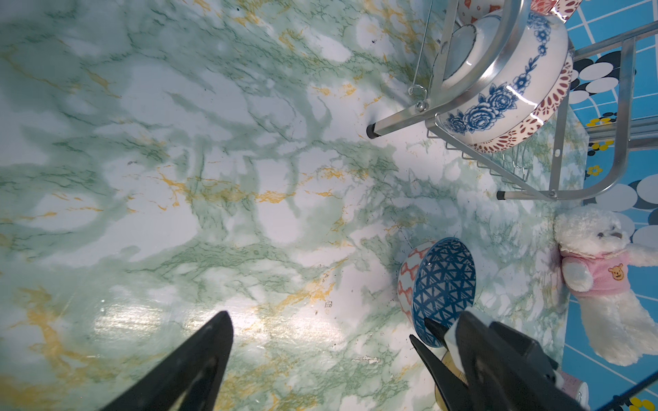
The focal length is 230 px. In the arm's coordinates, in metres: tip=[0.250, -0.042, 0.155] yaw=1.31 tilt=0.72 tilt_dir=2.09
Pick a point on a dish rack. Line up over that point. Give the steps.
Dish rack: at (453, 96)
Spot straight below the gripper: (259, 253)
Error right in the image ≈ 0.121 m
Error up in the image ≈ 0.123 m
Image right, in the arm's axes = (cos(yaw), sin(yaw)) = (cos(1.31), sin(1.31)) = (0.258, 0.966)
Image up, in the arm's axes = (-sin(yaw), cos(yaw)) = (-0.966, 0.258)
Move = error right × image right + error up × image up = 0.121 × (0.258, 0.966) + 0.123 × (-0.966, 0.258) = (-0.088, 0.149) m
New position = tip + move = (0.250, -0.042) + (-0.088, 0.149) = (0.162, 0.107) m
Distance to move = √((-0.088)² + 0.149²) = 0.173 m
Already lined up (within 0.02 m)? 0.173 ≥ 0.02, so no
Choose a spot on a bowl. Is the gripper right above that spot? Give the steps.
Bowl: at (510, 97)
Spot straight below the gripper: (259, 253)
Error right in the image ≈ 0.166 m
Error up in the image ≈ 0.124 m
Image right, in the arm's axes = (cos(yaw), sin(yaw)) = (cos(1.31), sin(1.31)) = (0.258, 0.966)
Image up, in the arm's axes = (-sin(yaw), cos(yaw)) = (-0.966, 0.258)
Move = error right × image right + error up × image up = 0.166 × (0.258, 0.966) + 0.124 × (-0.966, 0.258) = (-0.077, 0.192) m
New position = tip + move = (0.250, -0.042) + (-0.077, 0.192) = (0.173, 0.150) m
Distance to move = √((-0.077)² + 0.192²) = 0.207 m
Lined up (within 0.02 m)? 0.207 ≥ 0.02, so no
